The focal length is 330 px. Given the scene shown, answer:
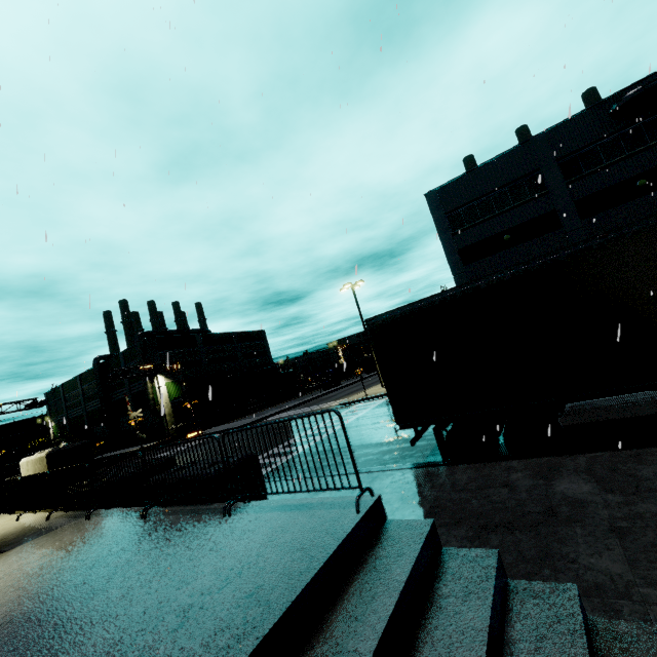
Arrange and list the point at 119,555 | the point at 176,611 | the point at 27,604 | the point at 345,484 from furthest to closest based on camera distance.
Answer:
the point at 345,484 > the point at 119,555 > the point at 27,604 > the point at 176,611

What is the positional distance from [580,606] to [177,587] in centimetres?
318

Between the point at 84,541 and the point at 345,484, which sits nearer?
the point at 84,541

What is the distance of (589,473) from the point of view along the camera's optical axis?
5395mm

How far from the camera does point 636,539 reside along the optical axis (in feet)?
12.2

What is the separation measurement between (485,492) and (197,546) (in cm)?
477

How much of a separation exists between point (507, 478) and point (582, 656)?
4345mm

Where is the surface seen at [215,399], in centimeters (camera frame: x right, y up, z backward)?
(-1790, -1126, -5184)

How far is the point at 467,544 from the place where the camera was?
14.8 feet

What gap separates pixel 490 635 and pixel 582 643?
2.01 ft

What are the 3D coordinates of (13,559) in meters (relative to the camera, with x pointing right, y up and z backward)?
(-4.73, -3.48, -4.94)

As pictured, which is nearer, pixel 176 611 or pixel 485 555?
pixel 176 611

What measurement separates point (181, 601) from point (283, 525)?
1089 millimetres

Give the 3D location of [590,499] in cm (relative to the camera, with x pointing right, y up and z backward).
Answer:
(376, -245, -471)

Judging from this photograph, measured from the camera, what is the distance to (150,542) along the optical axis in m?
4.01

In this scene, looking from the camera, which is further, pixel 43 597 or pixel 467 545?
pixel 467 545

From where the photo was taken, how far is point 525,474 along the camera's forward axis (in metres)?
5.99

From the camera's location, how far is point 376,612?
2.23m

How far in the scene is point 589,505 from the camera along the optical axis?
4.58m

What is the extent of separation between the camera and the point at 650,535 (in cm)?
373

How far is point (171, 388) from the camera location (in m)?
48.9

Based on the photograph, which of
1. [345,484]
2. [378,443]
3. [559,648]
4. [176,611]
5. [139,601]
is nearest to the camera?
[559,648]

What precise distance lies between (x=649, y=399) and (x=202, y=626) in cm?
1132
